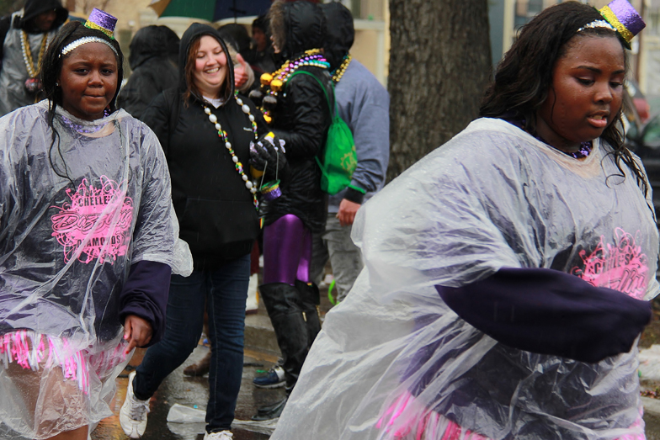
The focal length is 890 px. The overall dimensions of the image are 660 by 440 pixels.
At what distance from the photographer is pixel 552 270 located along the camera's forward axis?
6.21 feet

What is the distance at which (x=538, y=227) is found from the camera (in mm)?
2072

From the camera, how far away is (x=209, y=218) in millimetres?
3920

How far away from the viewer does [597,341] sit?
1.82 metres

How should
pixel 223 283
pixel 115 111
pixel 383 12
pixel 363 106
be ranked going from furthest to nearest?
pixel 383 12, pixel 363 106, pixel 223 283, pixel 115 111

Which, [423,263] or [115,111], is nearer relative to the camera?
[423,263]

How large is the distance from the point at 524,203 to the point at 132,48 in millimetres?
4353

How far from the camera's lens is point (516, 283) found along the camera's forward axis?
6.19 ft

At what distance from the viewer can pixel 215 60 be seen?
4.03 metres

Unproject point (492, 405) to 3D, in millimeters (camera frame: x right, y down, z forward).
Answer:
(384, 439, 2095)

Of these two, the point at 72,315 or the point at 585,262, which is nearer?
the point at 585,262

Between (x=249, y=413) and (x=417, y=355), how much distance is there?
2.83m

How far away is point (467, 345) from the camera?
2093mm

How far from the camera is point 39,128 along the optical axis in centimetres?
281

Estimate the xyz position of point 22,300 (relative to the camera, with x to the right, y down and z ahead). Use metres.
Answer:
(-0.94, 0.25, 2.70)

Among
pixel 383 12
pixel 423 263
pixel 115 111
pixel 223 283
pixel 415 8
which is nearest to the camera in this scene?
pixel 423 263

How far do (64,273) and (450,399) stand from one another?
52.0 inches

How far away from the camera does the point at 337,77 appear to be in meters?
5.13

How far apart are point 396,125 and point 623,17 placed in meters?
4.81

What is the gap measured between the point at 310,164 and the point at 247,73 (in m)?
1.63

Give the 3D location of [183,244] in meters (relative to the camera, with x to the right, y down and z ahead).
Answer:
(-0.54, 0.09, 3.27)

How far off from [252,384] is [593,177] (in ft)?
11.5

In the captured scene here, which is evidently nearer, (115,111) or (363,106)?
(115,111)
